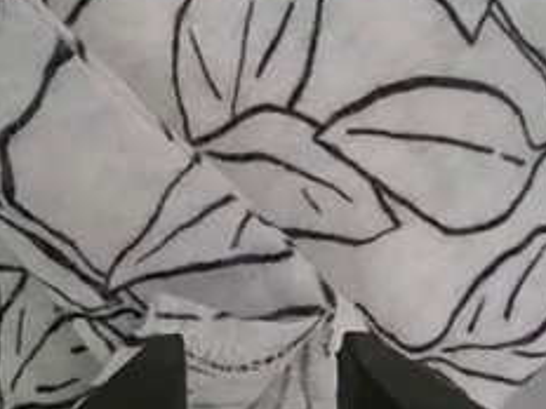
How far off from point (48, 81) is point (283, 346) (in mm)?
63

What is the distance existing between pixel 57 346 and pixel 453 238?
0.082 meters

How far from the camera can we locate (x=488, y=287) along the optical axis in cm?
16.7

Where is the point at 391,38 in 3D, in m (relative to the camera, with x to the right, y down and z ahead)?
(0.022, -0.031, 0.148)

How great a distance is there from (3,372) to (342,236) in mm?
70

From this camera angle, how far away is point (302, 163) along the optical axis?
14.7 cm

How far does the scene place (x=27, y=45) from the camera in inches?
4.70

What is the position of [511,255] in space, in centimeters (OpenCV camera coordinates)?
(5.0, 1.1, 16.7)

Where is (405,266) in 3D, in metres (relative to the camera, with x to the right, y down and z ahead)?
(0.027, 0.013, 0.159)

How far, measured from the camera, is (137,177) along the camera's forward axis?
12.8cm

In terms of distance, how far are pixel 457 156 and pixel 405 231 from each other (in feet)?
0.059

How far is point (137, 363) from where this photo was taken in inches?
3.54

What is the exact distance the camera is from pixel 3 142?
0.120 m

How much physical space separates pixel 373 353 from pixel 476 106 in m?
0.076

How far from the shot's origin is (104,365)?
0.136 metres

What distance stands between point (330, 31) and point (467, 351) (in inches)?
2.94

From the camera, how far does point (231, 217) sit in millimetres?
135

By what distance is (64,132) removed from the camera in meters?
0.123

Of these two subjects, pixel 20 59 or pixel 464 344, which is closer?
pixel 20 59
